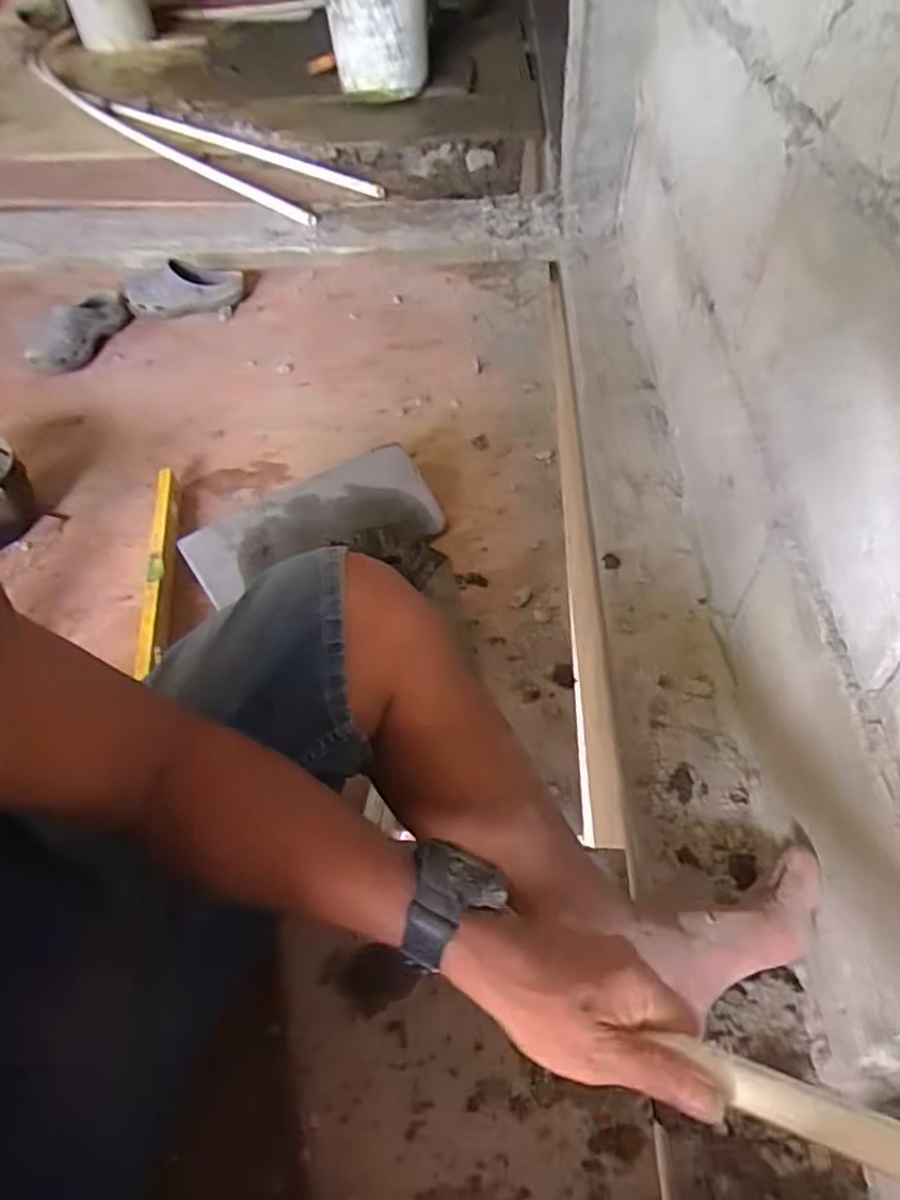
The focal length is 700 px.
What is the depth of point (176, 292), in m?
1.378
